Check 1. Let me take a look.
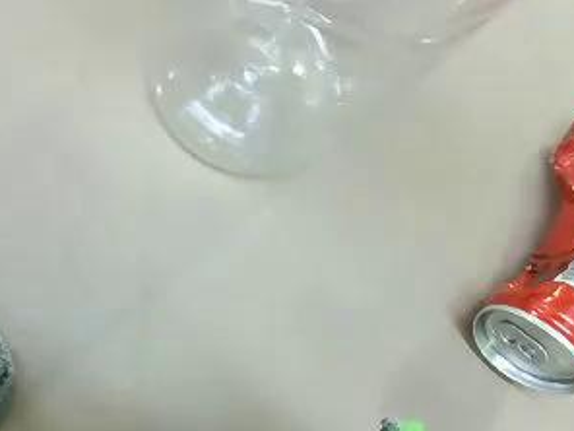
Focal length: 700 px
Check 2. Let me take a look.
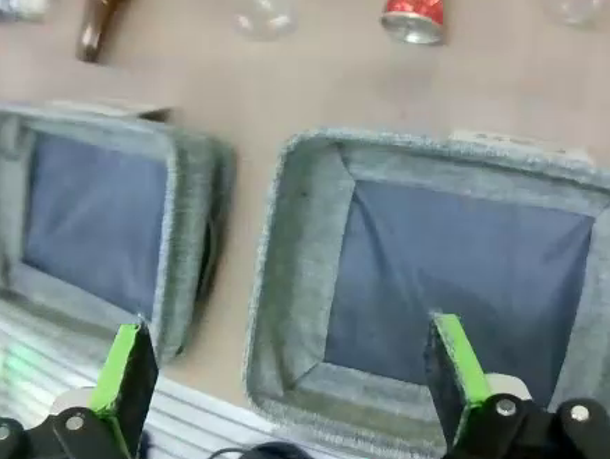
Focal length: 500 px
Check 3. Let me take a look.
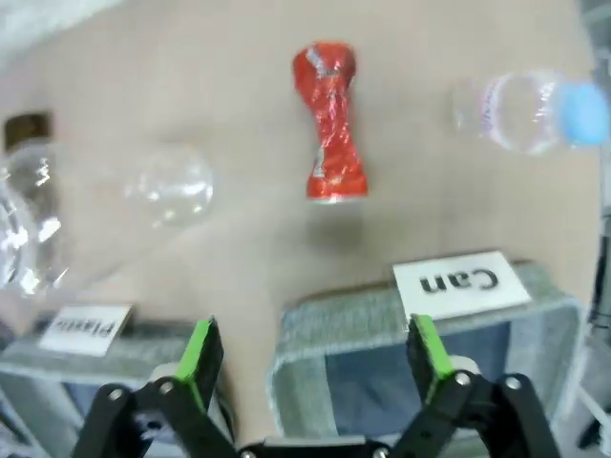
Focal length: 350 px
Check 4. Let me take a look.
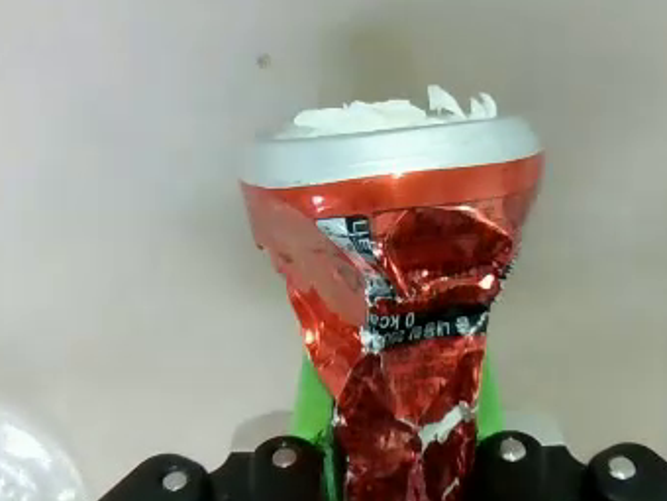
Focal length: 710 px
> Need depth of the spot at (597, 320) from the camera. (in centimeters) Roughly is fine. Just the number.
22
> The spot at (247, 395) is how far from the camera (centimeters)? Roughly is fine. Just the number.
23
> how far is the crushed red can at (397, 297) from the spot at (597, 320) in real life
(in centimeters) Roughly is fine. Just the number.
15
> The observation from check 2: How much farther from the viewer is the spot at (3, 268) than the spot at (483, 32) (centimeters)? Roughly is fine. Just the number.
15
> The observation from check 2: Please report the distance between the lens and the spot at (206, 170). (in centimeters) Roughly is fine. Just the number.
42
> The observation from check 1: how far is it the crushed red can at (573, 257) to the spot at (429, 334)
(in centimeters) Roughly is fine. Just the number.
7
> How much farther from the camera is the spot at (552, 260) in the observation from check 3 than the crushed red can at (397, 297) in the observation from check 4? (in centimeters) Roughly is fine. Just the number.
21
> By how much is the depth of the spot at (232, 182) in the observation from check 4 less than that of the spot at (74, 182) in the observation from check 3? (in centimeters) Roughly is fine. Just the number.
12
